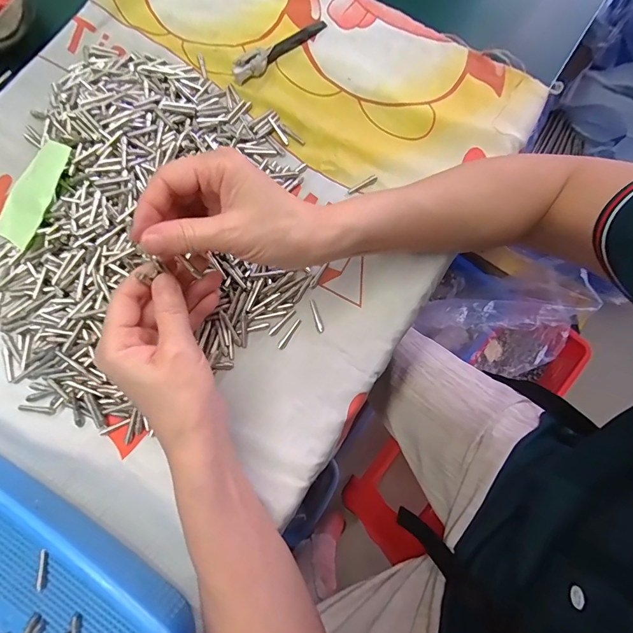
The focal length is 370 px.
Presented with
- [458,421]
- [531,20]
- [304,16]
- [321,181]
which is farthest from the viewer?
[531,20]

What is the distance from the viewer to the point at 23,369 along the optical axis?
0.31m

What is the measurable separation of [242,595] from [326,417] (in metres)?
0.12

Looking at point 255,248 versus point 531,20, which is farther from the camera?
point 531,20

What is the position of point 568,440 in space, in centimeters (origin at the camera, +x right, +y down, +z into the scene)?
(27.3, 13.5, 40.2)

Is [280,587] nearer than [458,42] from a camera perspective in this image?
Yes

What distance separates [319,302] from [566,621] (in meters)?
0.25

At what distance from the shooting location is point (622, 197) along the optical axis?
0.23m

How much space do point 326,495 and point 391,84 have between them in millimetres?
887

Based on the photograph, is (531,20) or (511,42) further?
(511,42)

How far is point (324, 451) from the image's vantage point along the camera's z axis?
29.0 cm

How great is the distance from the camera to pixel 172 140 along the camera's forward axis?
325mm

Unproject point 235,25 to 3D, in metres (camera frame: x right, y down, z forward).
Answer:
(-0.082, -0.297, 0.378)

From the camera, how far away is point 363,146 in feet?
1.12

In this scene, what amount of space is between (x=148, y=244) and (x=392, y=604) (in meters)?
0.53

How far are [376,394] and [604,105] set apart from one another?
805 millimetres

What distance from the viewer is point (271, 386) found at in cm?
30.0

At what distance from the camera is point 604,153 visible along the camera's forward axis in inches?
33.99

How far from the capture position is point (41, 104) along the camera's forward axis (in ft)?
1.18

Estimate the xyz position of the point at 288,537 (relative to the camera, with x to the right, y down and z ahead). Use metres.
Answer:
(-0.068, 0.528, 0.889)

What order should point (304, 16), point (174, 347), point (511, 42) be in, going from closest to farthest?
point (174, 347) → point (304, 16) → point (511, 42)

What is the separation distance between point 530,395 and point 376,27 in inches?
18.29

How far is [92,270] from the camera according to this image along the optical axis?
29.8cm
